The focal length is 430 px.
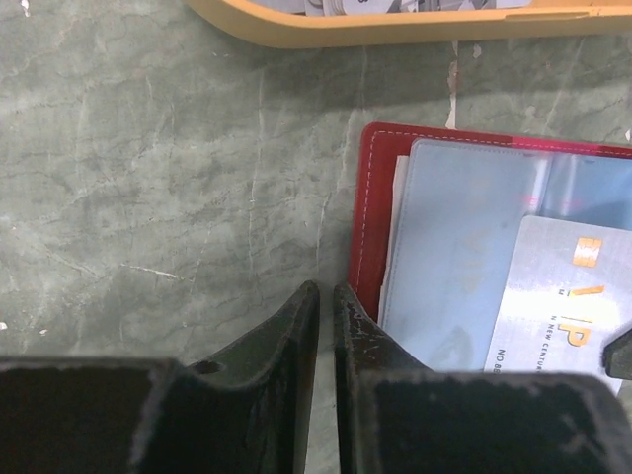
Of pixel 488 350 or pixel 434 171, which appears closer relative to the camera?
pixel 434 171

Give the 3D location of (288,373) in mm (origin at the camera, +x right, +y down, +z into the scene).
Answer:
(-5, 26, 81)

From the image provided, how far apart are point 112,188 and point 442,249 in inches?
4.31

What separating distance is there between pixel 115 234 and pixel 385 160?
0.088m

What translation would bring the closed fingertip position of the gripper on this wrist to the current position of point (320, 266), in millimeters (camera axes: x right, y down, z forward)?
(-2, -8, 2)

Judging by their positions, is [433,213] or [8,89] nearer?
[8,89]

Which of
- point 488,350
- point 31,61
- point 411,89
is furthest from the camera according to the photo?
point 488,350

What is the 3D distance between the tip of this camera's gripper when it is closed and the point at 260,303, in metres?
0.023

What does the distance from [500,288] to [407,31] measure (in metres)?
0.103

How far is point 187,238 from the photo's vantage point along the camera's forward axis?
0.138 metres

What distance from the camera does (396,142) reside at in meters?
0.142

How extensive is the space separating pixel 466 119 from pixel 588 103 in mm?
55

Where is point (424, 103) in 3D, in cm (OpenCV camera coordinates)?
(3.7, -4.6, 14.5)

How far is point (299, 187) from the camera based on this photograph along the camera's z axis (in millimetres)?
142

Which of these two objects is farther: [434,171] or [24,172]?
[434,171]

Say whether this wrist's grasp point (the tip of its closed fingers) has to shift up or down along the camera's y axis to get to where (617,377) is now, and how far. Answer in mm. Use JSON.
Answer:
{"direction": "down", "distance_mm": 37}

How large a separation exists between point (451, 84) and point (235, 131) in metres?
0.076

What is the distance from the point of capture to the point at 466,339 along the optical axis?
0.164 m

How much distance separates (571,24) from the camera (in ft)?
0.381

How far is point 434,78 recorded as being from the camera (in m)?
0.143

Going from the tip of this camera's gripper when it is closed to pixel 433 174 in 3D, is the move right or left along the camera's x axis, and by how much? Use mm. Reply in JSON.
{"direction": "right", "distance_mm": 37}

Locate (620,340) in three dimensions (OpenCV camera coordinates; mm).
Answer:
(120, 41, 160)

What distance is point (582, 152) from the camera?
6.19 inches

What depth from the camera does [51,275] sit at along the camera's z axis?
0.430 ft

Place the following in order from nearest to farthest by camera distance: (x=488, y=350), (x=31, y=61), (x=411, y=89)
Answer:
(x=31, y=61) < (x=411, y=89) < (x=488, y=350)

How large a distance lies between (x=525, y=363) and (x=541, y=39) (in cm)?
12.7

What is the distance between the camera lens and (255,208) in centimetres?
14.0
